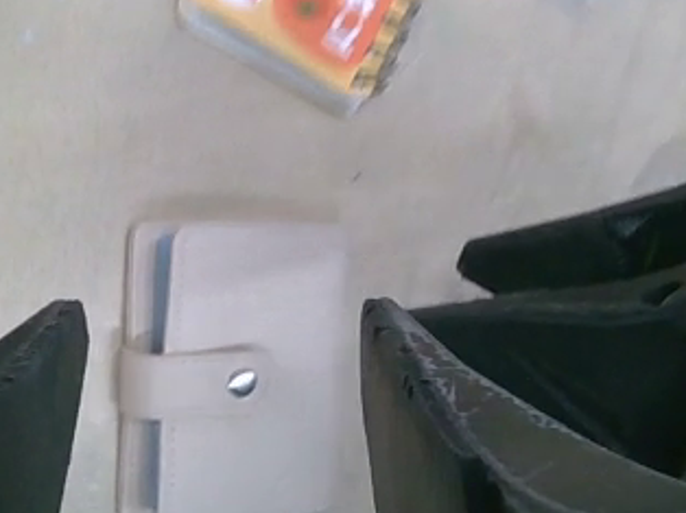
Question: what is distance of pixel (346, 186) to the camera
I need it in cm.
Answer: 32.5

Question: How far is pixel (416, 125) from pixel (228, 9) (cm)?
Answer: 9.5

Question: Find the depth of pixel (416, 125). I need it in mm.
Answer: 338

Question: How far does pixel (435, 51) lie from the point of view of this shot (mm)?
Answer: 338

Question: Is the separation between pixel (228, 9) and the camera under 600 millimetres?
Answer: yes

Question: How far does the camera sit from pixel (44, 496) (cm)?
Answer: 11.8

